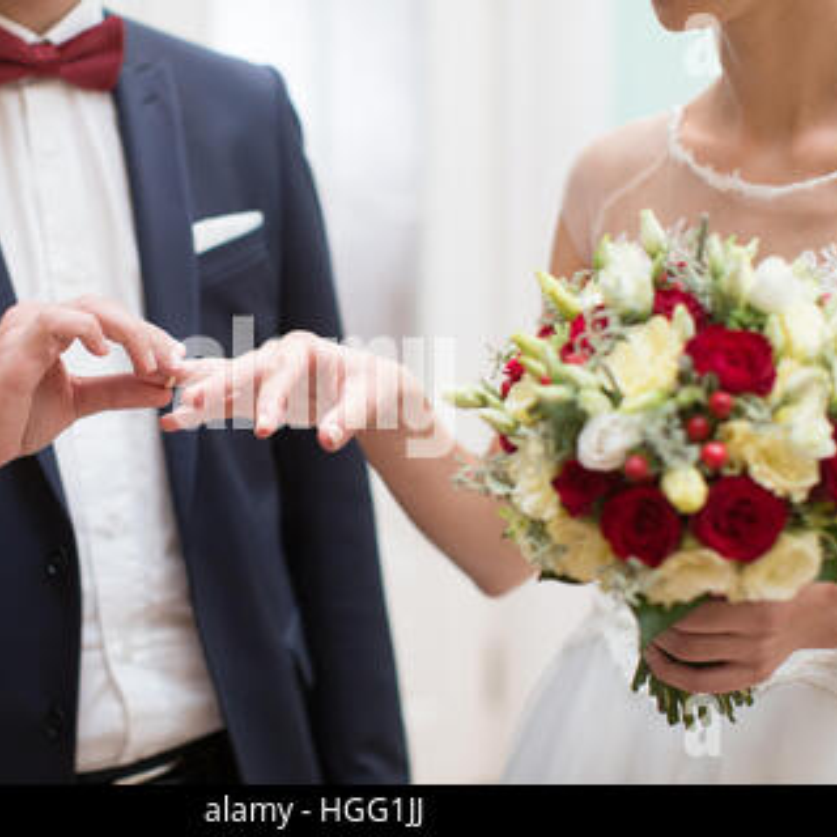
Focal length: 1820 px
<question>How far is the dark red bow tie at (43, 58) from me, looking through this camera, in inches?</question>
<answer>49.9 in</answer>
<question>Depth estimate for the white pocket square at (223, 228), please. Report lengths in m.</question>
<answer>1.311 m</answer>
